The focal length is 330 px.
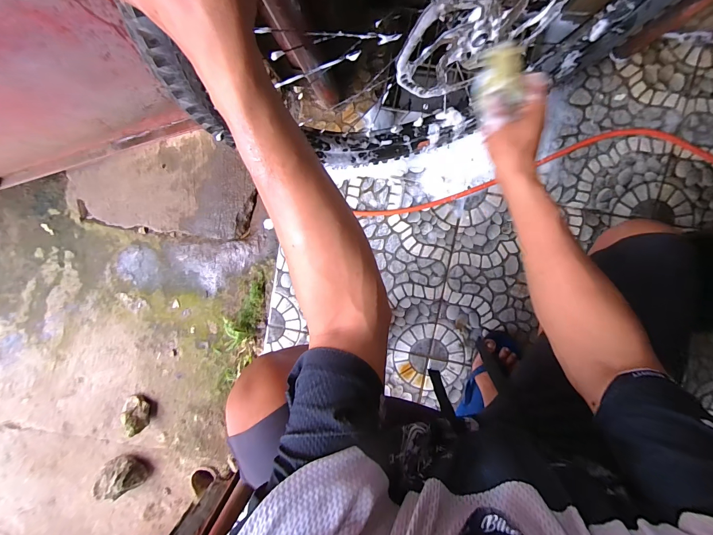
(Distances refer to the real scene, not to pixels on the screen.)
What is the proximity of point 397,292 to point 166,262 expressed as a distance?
0.583 metres

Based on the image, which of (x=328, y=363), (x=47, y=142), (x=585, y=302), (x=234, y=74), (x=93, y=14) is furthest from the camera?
(x=47, y=142)

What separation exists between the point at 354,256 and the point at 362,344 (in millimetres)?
82

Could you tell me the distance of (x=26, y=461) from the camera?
3.105ft

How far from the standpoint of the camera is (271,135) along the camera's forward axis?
229 mm

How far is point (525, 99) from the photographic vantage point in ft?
1.304

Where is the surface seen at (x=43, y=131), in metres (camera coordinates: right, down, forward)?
(-0.597, -0.260, 0.630)

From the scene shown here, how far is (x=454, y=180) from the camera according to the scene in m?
0.736

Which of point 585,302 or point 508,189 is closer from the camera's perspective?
point 585,302

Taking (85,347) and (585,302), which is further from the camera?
(85,347)

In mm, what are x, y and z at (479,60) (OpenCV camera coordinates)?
(157, -265, 423)

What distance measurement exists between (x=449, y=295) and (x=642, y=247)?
0.366 m

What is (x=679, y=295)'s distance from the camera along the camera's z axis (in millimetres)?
454

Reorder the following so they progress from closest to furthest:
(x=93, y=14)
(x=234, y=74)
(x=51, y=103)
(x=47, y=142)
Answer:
(x=234, y=74) < (x=93, y=14) < (x=51, y=103) < (x=47, y=142)

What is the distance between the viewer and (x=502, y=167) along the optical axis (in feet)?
1.356

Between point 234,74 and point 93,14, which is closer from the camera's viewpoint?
point 234,74

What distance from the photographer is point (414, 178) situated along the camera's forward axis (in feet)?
2.441

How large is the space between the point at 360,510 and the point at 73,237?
3.195 feet

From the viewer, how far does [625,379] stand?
30.1 centimetres

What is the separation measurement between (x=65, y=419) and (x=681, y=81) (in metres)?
1.697

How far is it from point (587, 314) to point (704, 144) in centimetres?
65.3

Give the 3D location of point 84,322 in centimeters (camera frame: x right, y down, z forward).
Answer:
(-71.6, 14.4, 86.8)

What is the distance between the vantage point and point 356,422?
26.5 centimetres
